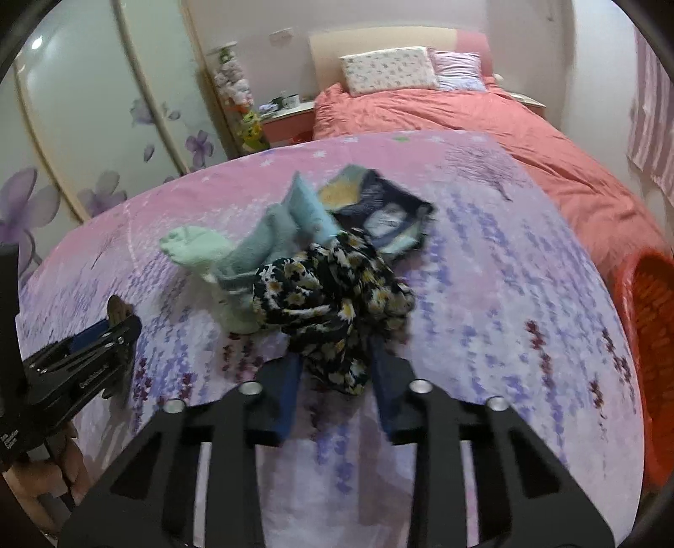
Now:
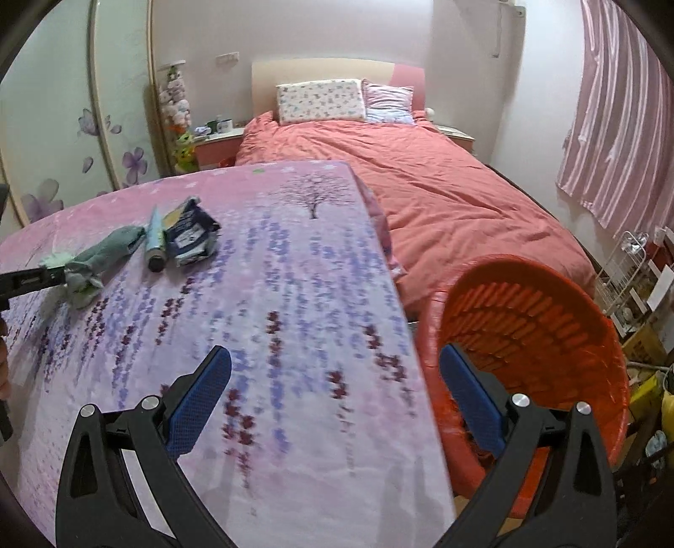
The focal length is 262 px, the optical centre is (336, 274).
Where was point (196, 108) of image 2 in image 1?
[255, 87]
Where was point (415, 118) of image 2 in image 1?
[486, 85]
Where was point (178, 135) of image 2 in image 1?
[242, 114]
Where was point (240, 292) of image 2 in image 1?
[484, 298]
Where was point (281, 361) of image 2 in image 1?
[554, 380]
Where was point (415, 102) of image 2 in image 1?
[484, 68]
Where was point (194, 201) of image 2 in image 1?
[375, 172]
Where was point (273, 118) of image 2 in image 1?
[343, 90]
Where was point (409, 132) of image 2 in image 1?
[485, 100]
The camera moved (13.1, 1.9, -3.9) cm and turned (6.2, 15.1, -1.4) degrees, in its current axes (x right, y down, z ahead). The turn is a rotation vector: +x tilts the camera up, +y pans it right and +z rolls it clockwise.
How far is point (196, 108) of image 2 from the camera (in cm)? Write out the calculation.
In image 1: (255, 87)
Lens distortion: too large to triangulate
Estimated depth ≈ 165.5 cm
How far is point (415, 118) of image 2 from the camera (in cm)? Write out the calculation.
In image 1: (486, 85)
Lens distortion: too large to triangulate
Estimated depth ≈ 189.4 cm
